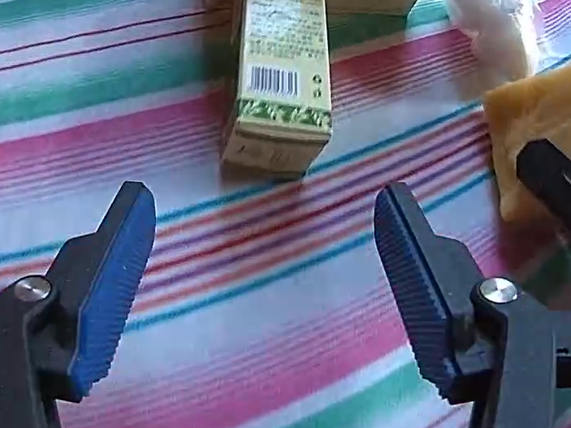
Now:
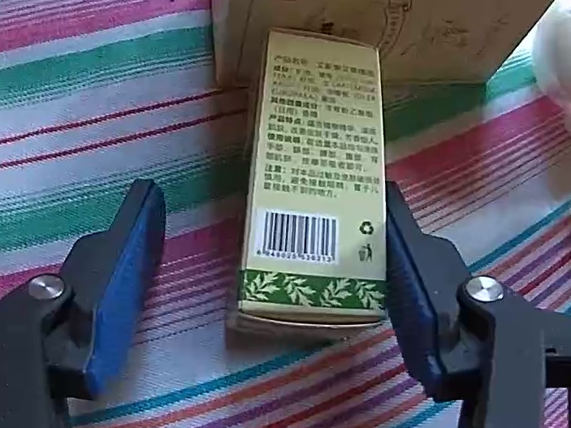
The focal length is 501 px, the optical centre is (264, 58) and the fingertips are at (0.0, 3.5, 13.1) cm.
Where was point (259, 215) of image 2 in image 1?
[247, 68]
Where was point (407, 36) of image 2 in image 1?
out of view
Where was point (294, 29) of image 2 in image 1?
out of view
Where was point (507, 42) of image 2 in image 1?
out of view
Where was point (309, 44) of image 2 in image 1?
out of view
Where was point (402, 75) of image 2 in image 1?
[341, 4]
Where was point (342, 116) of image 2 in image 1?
[299, 14]
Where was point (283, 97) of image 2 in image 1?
[260, 1]
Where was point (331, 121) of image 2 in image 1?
[292, 16]
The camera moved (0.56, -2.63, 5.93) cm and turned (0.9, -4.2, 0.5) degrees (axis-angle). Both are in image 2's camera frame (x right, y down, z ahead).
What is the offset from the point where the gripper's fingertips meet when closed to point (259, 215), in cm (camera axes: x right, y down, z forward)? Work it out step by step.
Match in image 1: (247, 68)
Lens distortion: small
Without the rotation = (247, 68) rotated by (-0.9, 4.2, -0.5) degrees = (284, 76)
Parallax in y = 76 − 215 = -139 px
Pixels from centre = 76 − 58 = 18 px
Depth = (focal length × move down − pixels from centre × move ahead) ÷ parallax = (501 × (-2.63) − 18 × 5.93) ÷ (-139) = (-1317.63 − 106.74) ÷ (-139) = -1424.37 ÷ (-139) = 10.2 cm
Right of the camera = (x − centre x) × depth ÷ focal length = (259 − 264) × 10.2 ÷ 501 = -0.1 cm
Down from the camera = (y − centre y) × depth ÷ focal length = (215 − 58) × 10.2 ÷ 501 = 3.2 cm
Offset = (right, down, depth) − fingertips = (-0.1, 3.2, 10.2) − (0.0, 3.5, 13.1) = (-0.1, -0.3, -2.9) cm
Between the fingers? maybe
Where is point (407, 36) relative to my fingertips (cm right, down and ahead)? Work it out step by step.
Match in image 1: out of view, so can't triangulate
Depth ≈ 13.7 cm
Right of the camera = (x − centre x) × depth ÷ focal length = (407 − 264) × 13.7 ÷ 501 = 3.9 cm
Down from the camera = (y − centre y) × depth ÷ focal length = (36 − 58) × 13.7 ÷ 501 = -0.6 cm
Offset = (right, down, depth) − fingertips = (3.9, -0.6, 13.7) − (0.0, 3.5, 13.1) = (3.9, -4.1, 0.6) cm
Between the fingers? no
